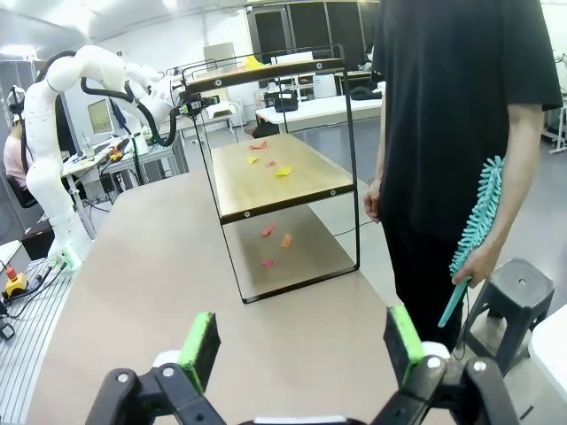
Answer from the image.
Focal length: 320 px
Checking: how far is pixel column 17, row 97 from my camera right now in millimetres? Tell me briefly. -> Pixel column 17, row 97 sits 1781 mm from the camera.
Checking: how far is pixel column 422, row 58 from my camera right now in millimetres? Tell me briefly. -> Pixel column 422, row 58 sits 529 mm from the camera.
Checking: how far is the shelf at column 266, row 181 from my camera right now in millimetres? Answer in a sentence. -> The shelf at column 266, row 181 sits 528 mm from the camera.
Checking: how far is the teal duster at column 477, row 221 from my camera right now in millimetres? Answer in a sentence. -> The teal duster at column 477, row 221 sits 575 mm from the camera.
Checking: how far is pixel column 533, row 151 from my camera right now in millimetres? Tell me briefly. -> Pixel column 533, row 151 sits 452 mm from the camera.
Checking: how far is pixel column 345, row 234 from my camera right now in millimetres? Tell me briefly. -> Pixel column 345, row 234 sits 2175 mm from the camera.
Tell which is farther away: pixel column 270, row 376 or pixel column 436, row 127. Answer in a sentence. -> Comparing pixel column 270, row 376 with pixel column 436, row 127, the object at greater depth is pixel column 436, row 127.
What's the depth to pixel column 231, row 202 in millimetres? Answer in a sentence. -> Judging by eye, pixel column 231, row 202 is 474 mm from the camera.
